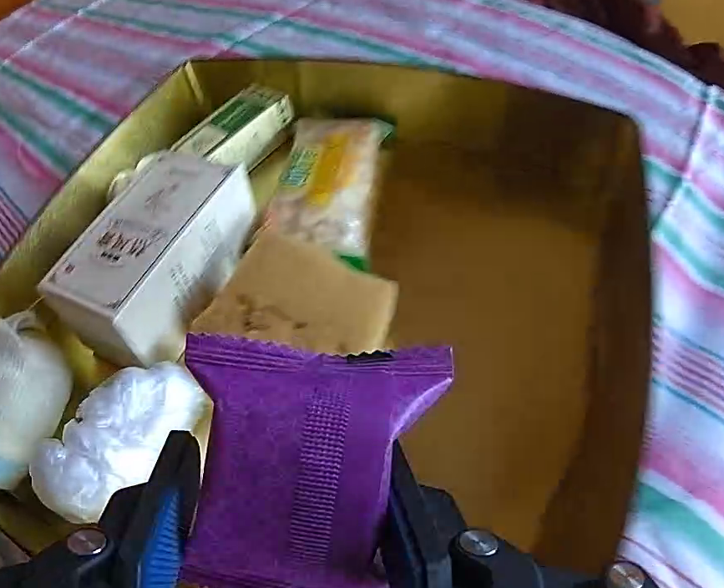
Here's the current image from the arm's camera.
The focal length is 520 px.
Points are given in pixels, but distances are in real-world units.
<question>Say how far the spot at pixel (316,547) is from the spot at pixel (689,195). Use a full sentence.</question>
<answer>The distance separating the spot at pixel (316,547) and the spot at pixel (689,195) is roughly 11.5 inches.</answer>
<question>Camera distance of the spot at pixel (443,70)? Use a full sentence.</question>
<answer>The camera is separated from the spot at pixel (443,70) by 9.9 inches.</answer>
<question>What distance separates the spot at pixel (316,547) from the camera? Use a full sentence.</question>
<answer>The spot at pixel (316,547) is at a depth of 3.4 inches.</answer>
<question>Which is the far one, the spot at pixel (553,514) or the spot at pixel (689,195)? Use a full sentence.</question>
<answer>Comparing how far the spot at pixel (553,514) and the spot at pixel (689,195) are from the camera, the farther is the spot at pixel (689,195).</answer>
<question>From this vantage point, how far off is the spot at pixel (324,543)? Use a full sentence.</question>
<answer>The photo places the spot at pixel (324,543) at a depth of 3.4 inches.</answer>
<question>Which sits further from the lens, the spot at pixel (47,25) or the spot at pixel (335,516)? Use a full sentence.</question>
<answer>Given the spot at pixel (335,516) and the spot at pixel (47,25), the farther one from the lens is the spot at pixel (47,25).</answer>
